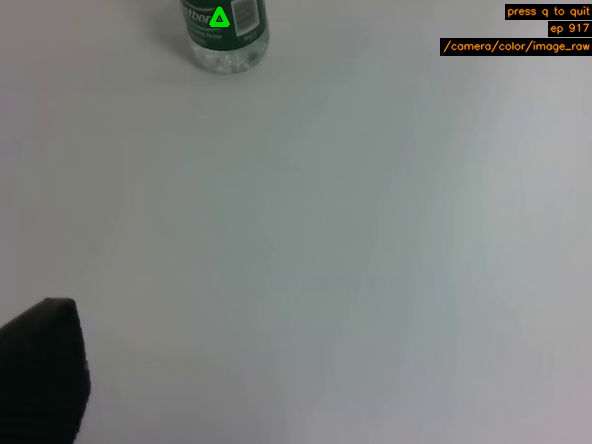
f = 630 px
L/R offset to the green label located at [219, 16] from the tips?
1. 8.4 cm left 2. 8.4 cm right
1

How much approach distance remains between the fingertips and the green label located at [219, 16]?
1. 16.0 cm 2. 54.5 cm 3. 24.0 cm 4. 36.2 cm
4

